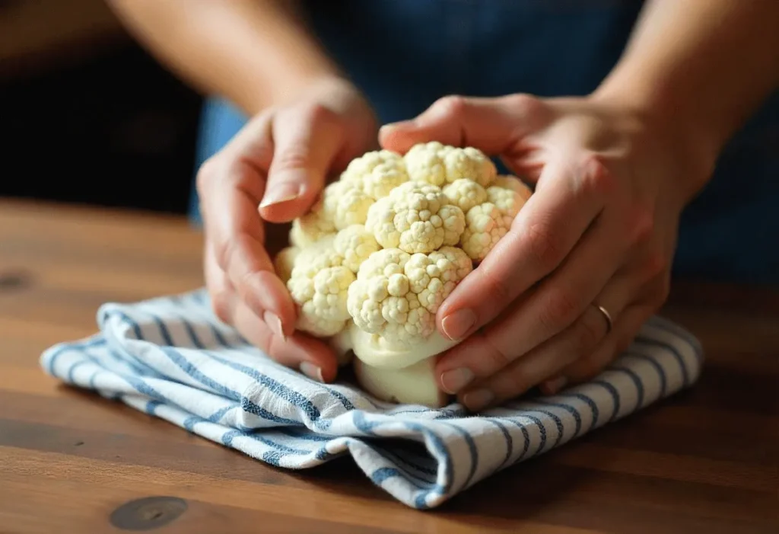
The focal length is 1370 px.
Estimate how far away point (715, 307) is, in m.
0.882
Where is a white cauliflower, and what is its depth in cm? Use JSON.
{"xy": [395, 259], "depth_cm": 68.9}
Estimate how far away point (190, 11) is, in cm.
95.6
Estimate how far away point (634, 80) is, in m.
0.788
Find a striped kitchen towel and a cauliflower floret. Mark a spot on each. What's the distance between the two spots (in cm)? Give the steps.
Striped kitchen towel: at (344, 416), depth ≈ 65.7 cm
Cauliflower floret: at (404, 292), depth ≈ 67.5 cm
Offset in the image plane ≈ 6.6 cm
Depth offset = 67.5 − 65.7 = 1.8 cm
Distance = √(offset in the image plane² + depth offset²) = √(6.6² + 1.8²) = 6.8 cm
